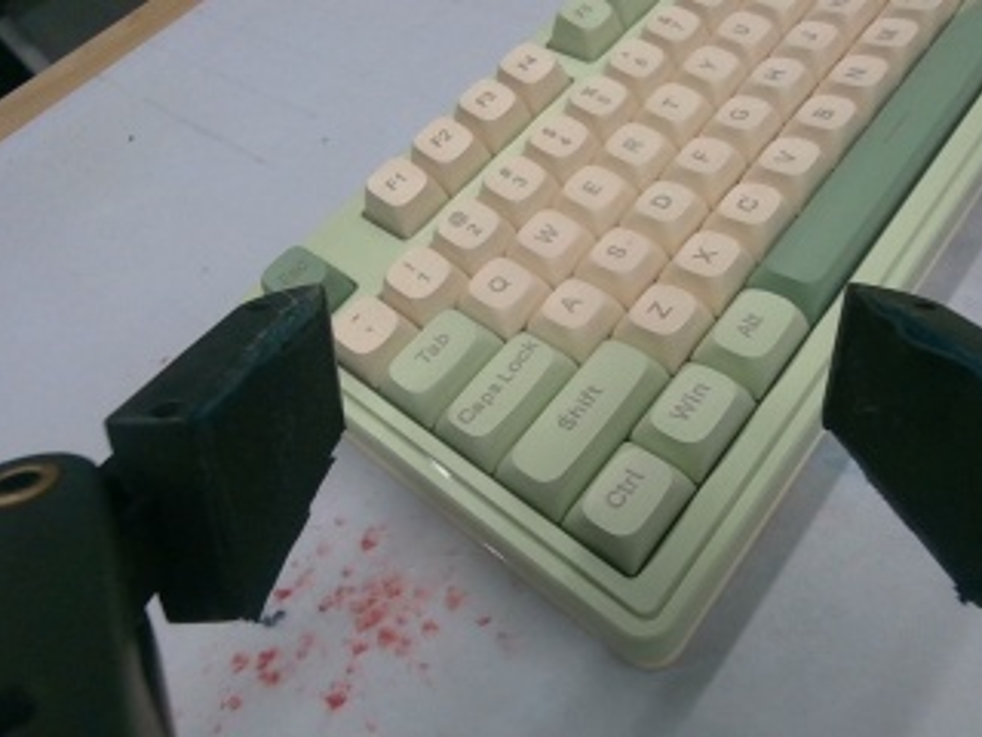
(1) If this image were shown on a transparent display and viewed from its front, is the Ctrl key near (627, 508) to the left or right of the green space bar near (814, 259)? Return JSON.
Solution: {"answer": "left"}
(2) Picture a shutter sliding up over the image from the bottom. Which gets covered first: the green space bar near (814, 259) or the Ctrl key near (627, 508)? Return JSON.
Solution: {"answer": "the Ctrl key"}
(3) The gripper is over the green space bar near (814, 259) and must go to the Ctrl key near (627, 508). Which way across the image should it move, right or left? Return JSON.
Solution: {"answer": "left"}
